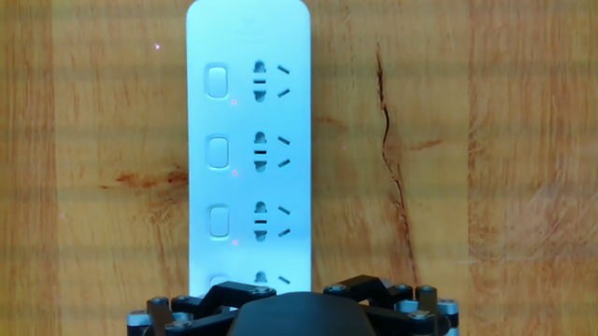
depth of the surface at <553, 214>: 28.2 cm
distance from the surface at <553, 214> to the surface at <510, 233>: 3.1 cm
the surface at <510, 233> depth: 28.3 cm
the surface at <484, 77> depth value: 27.9 cm
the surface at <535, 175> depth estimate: 28.1 cm
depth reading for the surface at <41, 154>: 28.4 cm
